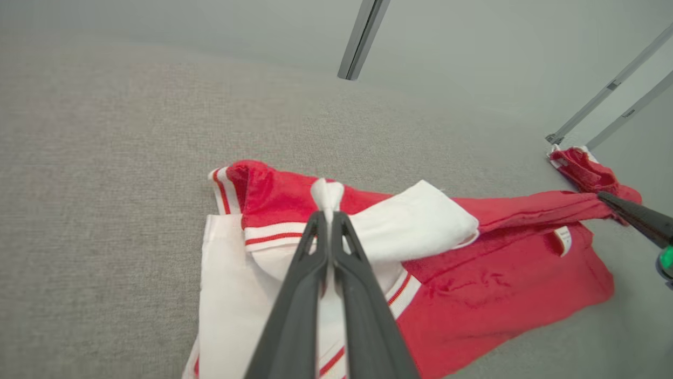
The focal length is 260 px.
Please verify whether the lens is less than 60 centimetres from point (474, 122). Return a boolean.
true
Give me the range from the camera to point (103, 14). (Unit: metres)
around 0.505 metres
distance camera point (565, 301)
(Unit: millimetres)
around 248 millimetres
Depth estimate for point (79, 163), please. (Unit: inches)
around 7.2 inches
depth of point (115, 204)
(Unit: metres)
around 0.173 metres
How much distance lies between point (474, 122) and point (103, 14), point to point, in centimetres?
around 74.6 centimetres
